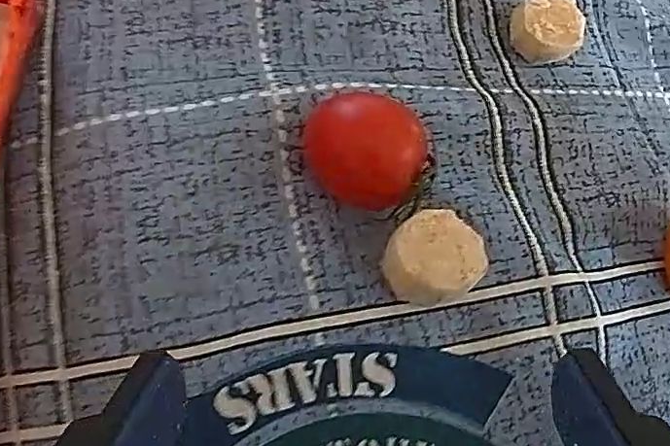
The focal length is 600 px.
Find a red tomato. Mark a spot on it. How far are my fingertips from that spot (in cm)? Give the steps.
Where the fingertips would meet: pixel (365, 355), depth ≈ 13.1 cm
Red tomato: pixel (367, 146), depth ≈ 15.6 cm
Forward = object depth − fingertip depth = 15.6 − 13.1 = 2.5 cm
Right of the fingertips ≈ 0.0 cm
Down from the fingertips ≈ -4.9 cm
Straight-line distance = √(forward² + right² + down²) = √(2.5² + 0.0² + (-4.9)²) = 5.5 cm
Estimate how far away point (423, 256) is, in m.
0.150
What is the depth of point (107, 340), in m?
0.145
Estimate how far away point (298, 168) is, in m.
0.174
